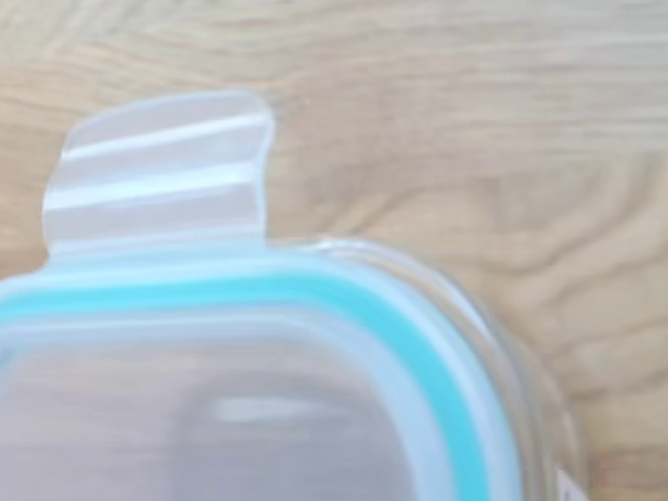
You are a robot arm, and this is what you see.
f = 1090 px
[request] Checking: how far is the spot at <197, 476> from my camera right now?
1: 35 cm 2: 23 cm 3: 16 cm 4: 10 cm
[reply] 2: 23 cm
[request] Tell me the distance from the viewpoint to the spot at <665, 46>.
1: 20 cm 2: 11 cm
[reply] 1: 20 cm
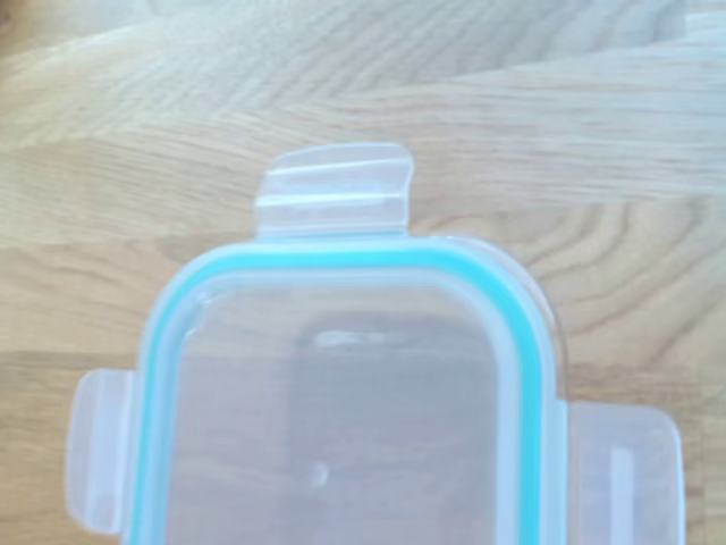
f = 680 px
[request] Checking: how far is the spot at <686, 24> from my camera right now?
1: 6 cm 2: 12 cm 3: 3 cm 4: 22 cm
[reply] 4: 22 cm
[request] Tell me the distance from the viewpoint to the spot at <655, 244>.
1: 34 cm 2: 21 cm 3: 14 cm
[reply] 2: 21 cm
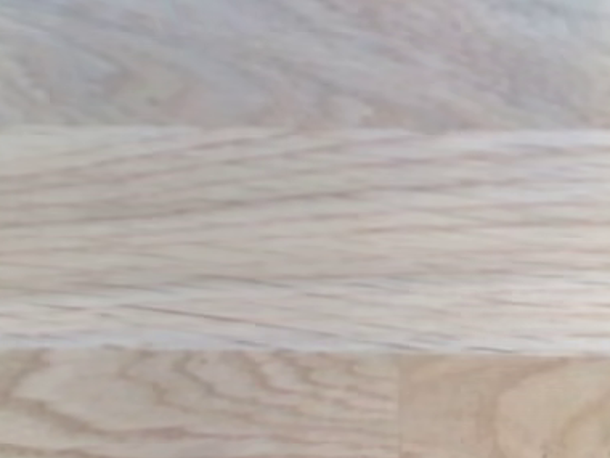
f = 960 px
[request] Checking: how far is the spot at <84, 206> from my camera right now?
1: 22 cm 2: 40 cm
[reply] 1: 22 cm
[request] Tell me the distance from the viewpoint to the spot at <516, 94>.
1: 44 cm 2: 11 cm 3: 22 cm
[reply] 3: 22 cm
